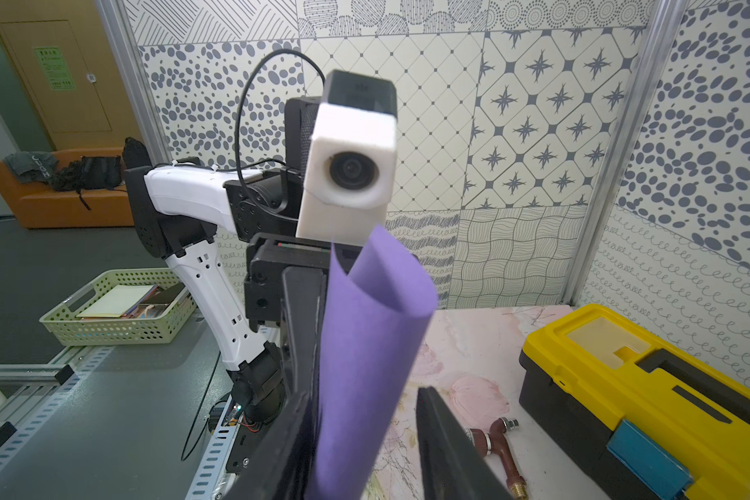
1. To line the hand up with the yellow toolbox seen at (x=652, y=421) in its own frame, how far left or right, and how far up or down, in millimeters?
348 mm right, 239 mm down
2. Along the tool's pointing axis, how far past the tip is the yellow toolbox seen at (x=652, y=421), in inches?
6.0 in
